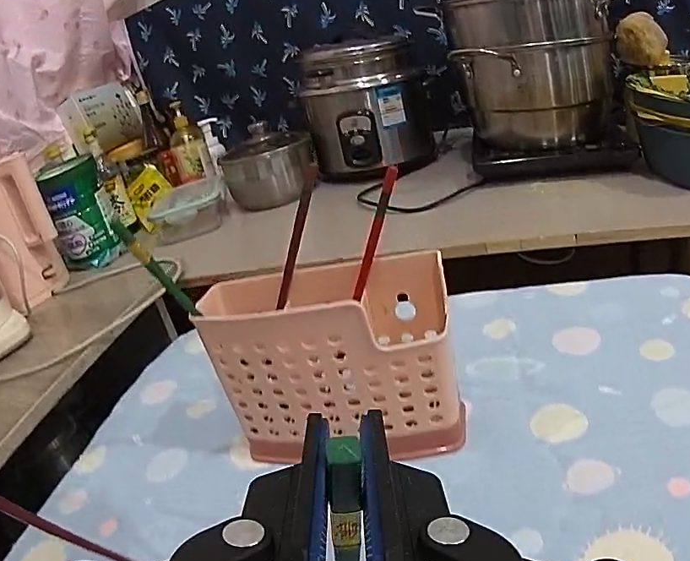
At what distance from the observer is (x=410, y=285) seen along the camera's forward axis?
396mm

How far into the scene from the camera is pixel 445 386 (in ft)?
1.212

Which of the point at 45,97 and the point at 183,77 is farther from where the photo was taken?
the point at 183,77

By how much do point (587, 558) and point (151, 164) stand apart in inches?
42.70

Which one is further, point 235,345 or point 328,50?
point 328,50

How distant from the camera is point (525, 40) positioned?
0.695 m

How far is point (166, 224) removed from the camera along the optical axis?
91.5 centimetres

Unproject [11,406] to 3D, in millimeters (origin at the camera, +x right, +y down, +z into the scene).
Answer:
(-375, 138, 489)

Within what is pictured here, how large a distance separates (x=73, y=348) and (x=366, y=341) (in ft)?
1.314

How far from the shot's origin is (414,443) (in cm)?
39.1

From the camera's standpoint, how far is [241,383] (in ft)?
1.305

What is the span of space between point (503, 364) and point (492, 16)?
53.9 centimetres

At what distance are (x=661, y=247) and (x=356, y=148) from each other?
550 millimetres

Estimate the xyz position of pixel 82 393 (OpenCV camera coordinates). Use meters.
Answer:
(-0.393, 0.165, 0.701)

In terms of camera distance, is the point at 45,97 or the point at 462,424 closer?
the point at 462,424

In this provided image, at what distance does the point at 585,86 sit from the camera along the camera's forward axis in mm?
724

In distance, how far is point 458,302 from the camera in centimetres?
58.9
